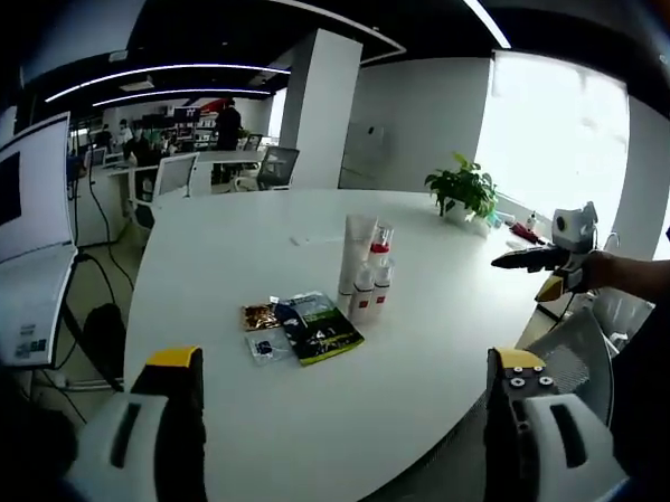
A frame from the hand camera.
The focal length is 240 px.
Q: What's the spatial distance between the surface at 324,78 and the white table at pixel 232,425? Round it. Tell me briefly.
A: Somewhere around 325 cm.
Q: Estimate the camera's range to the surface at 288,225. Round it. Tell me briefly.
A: Estimated at 78 cm.
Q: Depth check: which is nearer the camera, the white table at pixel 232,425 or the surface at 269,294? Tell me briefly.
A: Closer: the white table at pixel 232,425
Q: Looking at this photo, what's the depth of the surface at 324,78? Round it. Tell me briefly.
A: The surface at 324,78 sits about 241 cm away.
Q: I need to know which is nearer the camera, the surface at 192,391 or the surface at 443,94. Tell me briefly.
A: The surface at 192,391, by the look of it.
